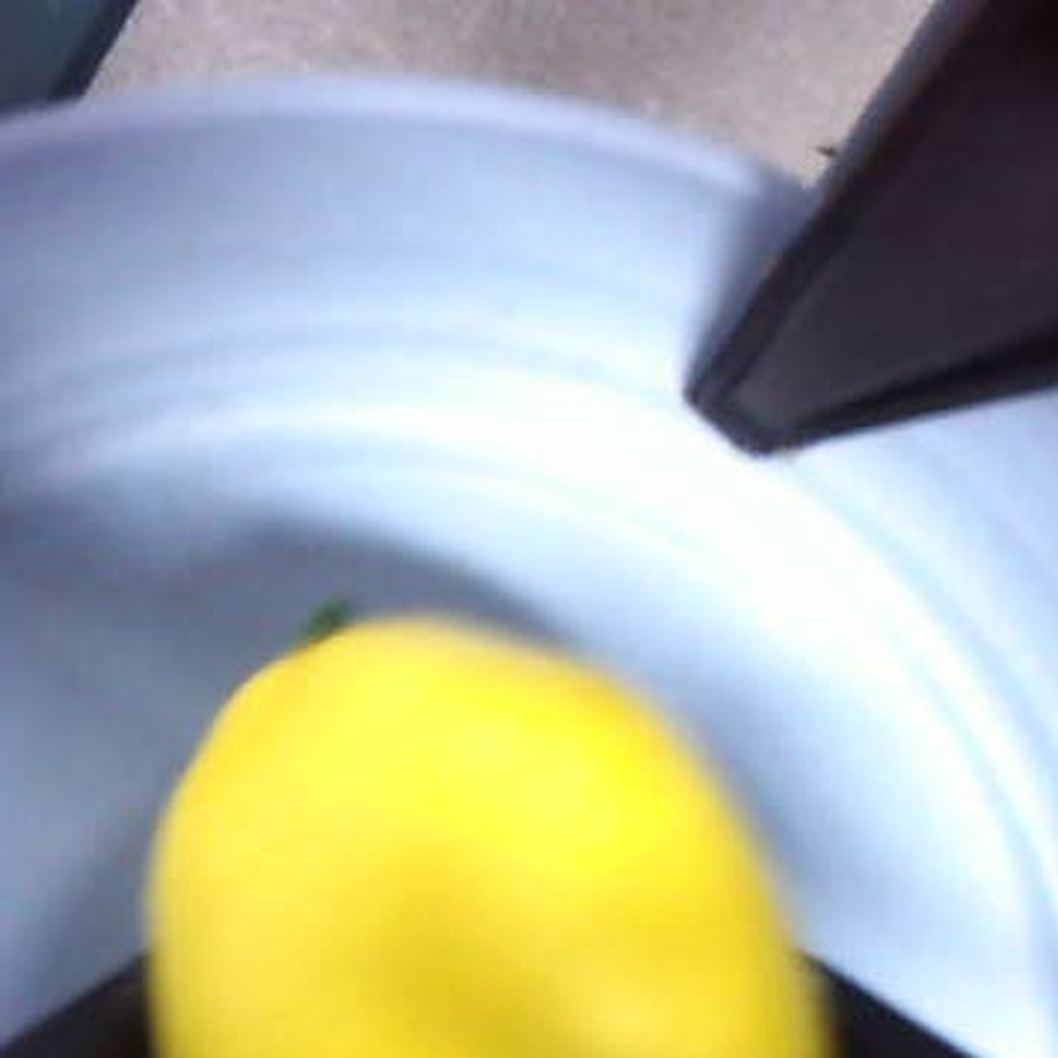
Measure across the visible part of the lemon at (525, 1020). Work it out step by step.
Physical span: about 5.4 cm
Edges: (158, 1020), (822, 1020)
Span in the image = 822 - 158 = 664 px
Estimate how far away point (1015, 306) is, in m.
0.090
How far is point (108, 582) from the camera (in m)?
0.155
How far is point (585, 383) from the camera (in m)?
0.154
